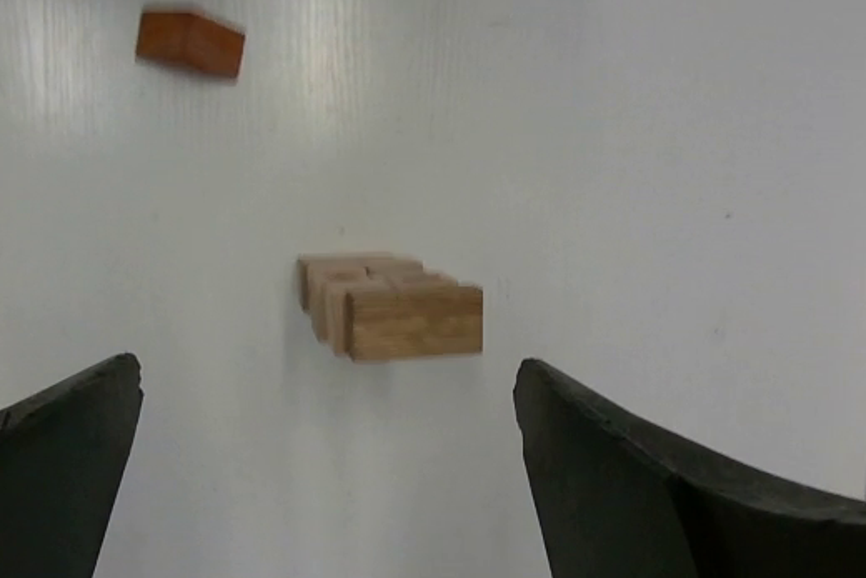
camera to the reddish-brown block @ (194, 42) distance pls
about 35.4 cm

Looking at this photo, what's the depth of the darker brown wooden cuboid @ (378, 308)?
about 28.4 cm

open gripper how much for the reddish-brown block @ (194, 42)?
about 2.9 cm

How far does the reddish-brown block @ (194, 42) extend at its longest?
about 5.8 cm

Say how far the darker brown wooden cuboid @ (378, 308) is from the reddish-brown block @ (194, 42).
about 18.6 cm

